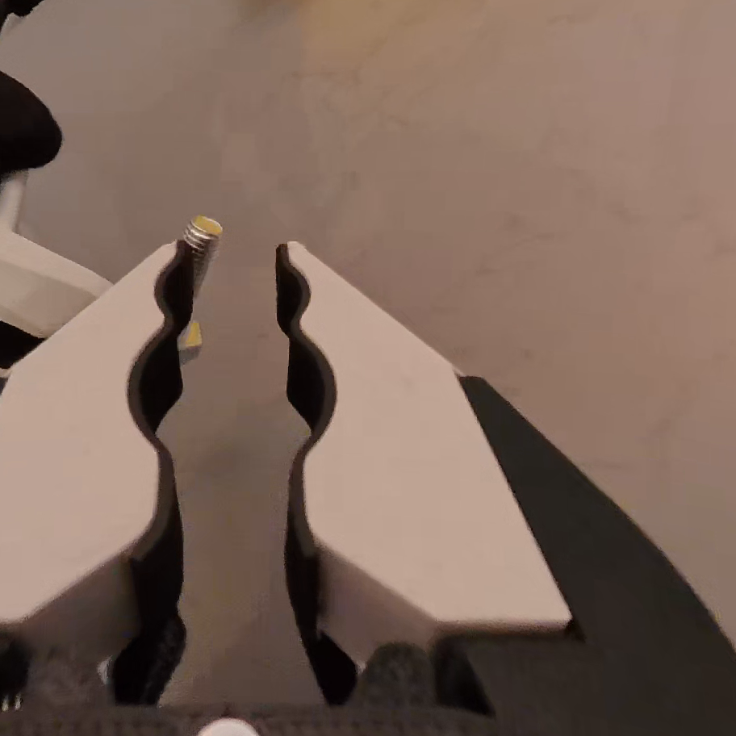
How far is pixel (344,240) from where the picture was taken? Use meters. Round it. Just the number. 0.22
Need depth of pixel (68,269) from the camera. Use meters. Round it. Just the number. 0.14
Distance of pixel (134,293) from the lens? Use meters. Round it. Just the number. 0.11
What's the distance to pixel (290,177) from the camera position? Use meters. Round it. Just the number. 0.25
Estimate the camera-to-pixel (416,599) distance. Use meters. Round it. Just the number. 0.07
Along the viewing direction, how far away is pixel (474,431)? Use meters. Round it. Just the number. 0.09
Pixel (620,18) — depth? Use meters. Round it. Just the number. 0.21
